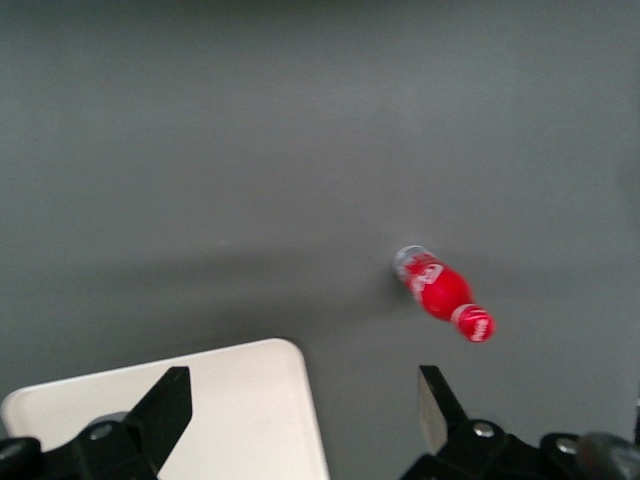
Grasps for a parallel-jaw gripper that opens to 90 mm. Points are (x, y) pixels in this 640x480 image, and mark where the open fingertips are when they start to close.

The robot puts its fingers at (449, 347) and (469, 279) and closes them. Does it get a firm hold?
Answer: Yes

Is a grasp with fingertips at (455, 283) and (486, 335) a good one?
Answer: Yes

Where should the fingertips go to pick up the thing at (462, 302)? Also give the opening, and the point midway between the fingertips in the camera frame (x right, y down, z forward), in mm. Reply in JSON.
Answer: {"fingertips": [[439, 329], [477, 289]], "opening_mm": 49, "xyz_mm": [118, 61, 340]}

